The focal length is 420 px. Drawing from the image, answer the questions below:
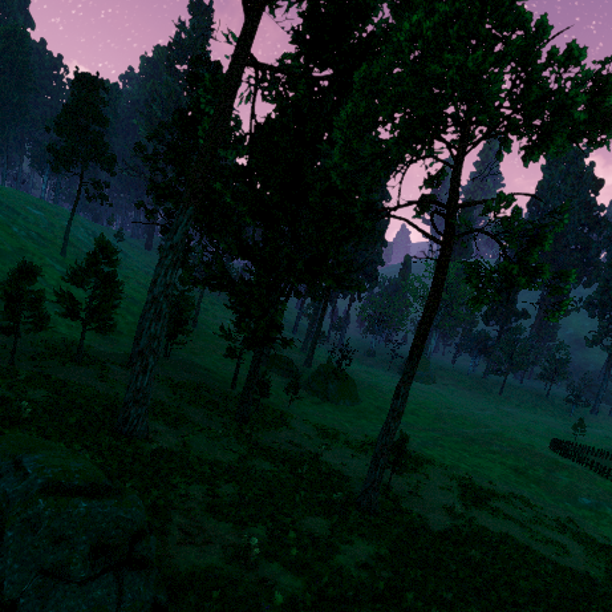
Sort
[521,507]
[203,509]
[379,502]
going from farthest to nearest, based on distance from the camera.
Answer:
[521,507] → [379,502] → [203,509]

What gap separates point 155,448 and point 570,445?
60810 millimetres

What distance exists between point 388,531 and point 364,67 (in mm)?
18059

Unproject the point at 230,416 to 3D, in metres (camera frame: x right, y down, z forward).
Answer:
(-5.49, 8.12, 30.11)

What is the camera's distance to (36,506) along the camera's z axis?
6.68m

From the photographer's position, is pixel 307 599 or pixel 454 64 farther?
pixel 454 64

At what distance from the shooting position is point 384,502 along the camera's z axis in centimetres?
2160

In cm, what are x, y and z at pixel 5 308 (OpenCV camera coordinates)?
(-1660, 26, 2342)

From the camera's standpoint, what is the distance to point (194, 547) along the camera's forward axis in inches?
429

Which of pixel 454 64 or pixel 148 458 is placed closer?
pixel 454 64

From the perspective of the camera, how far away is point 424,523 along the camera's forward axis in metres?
20.2

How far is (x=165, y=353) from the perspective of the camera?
43203mm

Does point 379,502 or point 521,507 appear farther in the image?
point 521,507

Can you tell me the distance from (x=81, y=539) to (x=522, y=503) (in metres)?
32.8

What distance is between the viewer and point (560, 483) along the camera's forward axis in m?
36.8

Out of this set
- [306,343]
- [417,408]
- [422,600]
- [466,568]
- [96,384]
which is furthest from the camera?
[306,343]

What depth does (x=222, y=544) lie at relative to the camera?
11.4m

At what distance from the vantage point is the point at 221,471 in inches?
703

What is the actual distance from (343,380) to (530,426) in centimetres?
3430

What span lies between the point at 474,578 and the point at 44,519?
14.5 m

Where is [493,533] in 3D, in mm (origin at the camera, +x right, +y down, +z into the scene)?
(10392, 12664, 22507)

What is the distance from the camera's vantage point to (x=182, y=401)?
29124mm

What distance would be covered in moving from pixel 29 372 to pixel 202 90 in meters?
17.8
